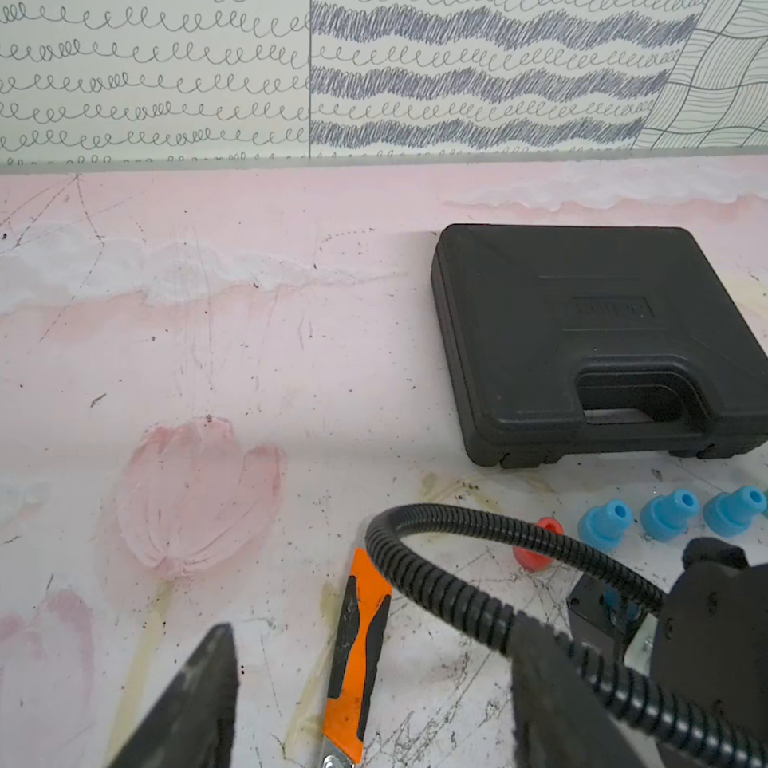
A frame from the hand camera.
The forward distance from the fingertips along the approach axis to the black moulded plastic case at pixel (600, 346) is 282 mm.
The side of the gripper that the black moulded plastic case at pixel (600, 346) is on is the right.
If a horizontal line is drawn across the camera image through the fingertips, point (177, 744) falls below it.
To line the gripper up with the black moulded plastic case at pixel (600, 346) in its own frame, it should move 162 mm to the right and 85 mm down.
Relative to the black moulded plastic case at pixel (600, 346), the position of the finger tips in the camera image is lower.
